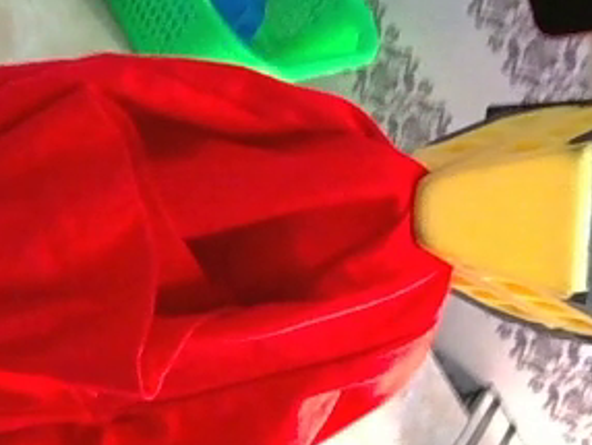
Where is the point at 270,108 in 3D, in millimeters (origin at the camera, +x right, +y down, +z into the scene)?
(-6, -26, 188)

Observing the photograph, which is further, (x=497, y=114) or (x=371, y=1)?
(x=371, y=1)

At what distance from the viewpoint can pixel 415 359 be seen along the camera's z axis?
201mm

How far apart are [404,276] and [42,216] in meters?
0.082

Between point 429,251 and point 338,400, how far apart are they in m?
0.047

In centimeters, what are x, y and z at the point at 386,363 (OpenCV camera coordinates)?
(2.1, 3.3, 19.4)

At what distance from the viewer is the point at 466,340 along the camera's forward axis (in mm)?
820

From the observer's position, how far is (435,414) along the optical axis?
0.723m

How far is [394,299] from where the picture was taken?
0.600 ft

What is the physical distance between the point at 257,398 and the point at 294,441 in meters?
0.016

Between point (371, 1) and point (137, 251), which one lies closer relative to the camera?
point (137, 251)

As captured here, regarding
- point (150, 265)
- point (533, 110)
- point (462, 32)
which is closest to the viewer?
point (150, 265)

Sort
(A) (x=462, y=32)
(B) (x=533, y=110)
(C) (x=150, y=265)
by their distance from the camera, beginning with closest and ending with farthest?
1. (C) (x=150, y=265)
2. (B) (x=533, y=110)
3. (A) (x=462, y=32)

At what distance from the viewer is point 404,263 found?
183 mm

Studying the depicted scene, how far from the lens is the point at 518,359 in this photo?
0.800 meters

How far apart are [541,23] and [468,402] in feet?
1.986

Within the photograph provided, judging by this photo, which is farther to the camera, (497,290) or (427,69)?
(427,69)

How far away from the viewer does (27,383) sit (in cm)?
18.3

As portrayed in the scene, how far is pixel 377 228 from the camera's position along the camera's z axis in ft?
0.599

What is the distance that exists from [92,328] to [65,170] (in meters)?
0.036

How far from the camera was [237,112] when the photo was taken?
188 millimetres

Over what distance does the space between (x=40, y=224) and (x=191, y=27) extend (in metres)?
0.407

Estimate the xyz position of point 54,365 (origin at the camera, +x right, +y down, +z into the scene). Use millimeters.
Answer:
(-54, 32, 180)
